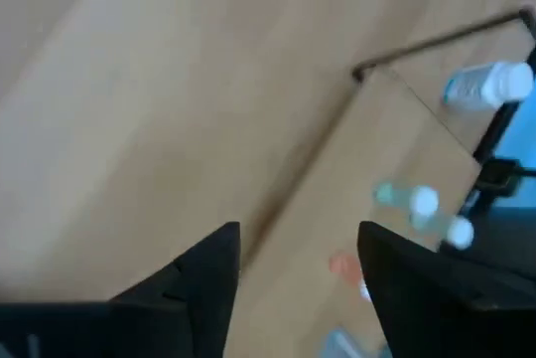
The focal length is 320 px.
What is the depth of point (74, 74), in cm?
27.1
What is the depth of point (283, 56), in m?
0.336
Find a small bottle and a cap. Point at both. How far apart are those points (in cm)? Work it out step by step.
Small bottle: at (416, 199), depth ≈ 28.7 cm
Cap: at (460, 235), depth ≈ 31.2 cm
Difference across the image ≈ 6.6 cm
Depth difference = 31.2 - 28.7 = 2.5 cm
Distance = √(difference across the image² + depth difference²) = √(6.6² + 2.5²) = 7.1 cm
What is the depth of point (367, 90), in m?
0.327
